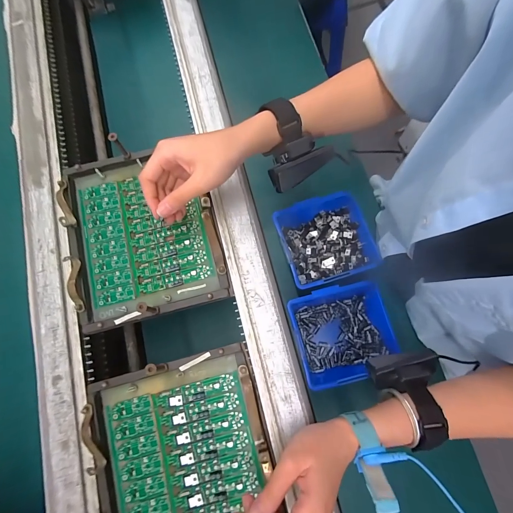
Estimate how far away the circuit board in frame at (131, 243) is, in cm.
33.6
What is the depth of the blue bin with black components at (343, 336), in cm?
38.2
